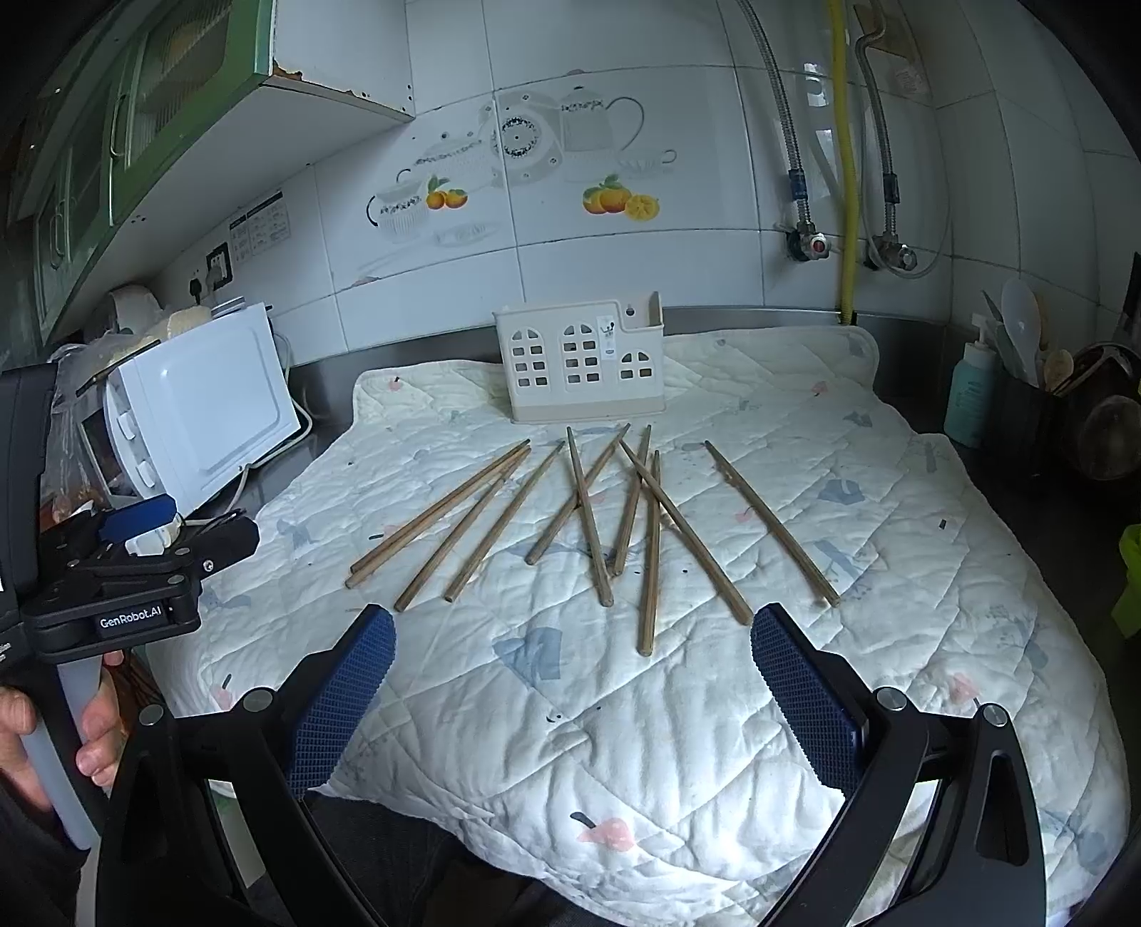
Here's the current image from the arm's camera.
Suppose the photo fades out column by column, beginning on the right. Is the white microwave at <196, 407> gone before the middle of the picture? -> no
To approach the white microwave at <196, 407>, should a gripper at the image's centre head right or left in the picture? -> left
